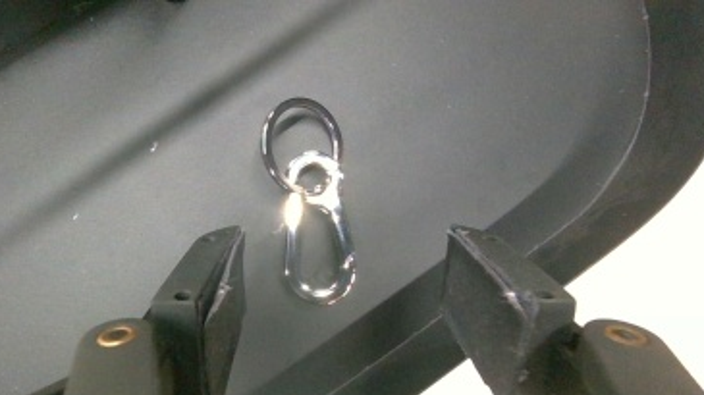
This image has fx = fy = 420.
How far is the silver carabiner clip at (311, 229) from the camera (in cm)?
13.9
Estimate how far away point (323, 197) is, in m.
0.139
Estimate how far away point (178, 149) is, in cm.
13.6
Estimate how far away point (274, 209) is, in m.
0.139
